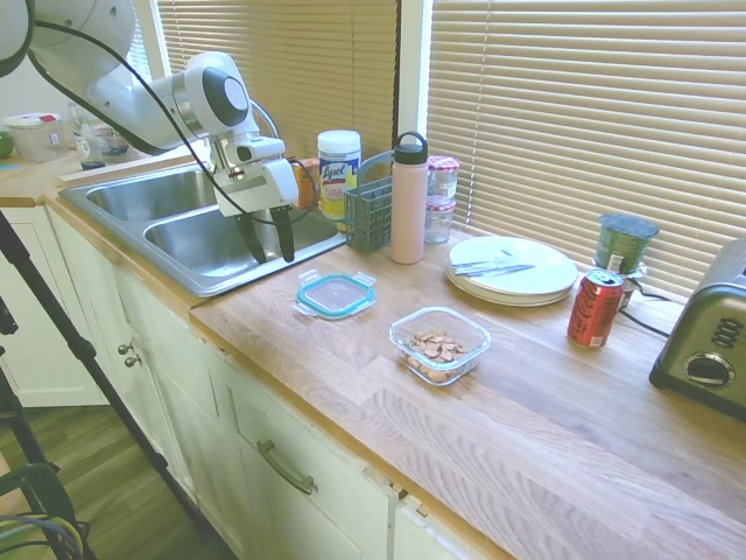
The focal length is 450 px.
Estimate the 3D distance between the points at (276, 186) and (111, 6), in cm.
32.5
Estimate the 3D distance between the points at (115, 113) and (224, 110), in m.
0.138
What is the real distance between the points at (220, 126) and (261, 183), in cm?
11.4
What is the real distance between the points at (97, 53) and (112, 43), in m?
0.017
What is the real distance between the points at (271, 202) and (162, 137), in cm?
18.3
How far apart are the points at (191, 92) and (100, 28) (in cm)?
20.2
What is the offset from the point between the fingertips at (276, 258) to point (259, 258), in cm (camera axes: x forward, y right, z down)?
1.9, -3.7, -0.1
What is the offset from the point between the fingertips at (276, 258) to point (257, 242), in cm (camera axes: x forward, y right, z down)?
1.5, -4.0, -3.1
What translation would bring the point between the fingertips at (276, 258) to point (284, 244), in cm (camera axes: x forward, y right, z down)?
-5.0, 2.5, -2.2
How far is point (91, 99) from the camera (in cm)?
55.5
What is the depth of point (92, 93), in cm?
54.4
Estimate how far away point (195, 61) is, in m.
0.691
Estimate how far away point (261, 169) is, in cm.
72.7
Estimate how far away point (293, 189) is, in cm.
73.9
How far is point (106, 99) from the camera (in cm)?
57.6
